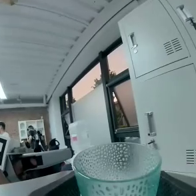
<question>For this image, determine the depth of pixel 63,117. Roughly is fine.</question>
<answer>It's 357 cm away.</answer>
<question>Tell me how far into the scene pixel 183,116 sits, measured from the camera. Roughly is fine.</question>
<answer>Around 28 cm.</answer>
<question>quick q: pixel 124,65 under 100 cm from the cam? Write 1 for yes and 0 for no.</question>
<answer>0</answer>
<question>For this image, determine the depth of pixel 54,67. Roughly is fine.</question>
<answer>Maybe 267 cm.</answer>
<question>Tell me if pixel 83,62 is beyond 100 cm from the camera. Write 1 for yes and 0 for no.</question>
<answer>1</answer>
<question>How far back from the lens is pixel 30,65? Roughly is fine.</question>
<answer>Maybe 238 cm.</answer>
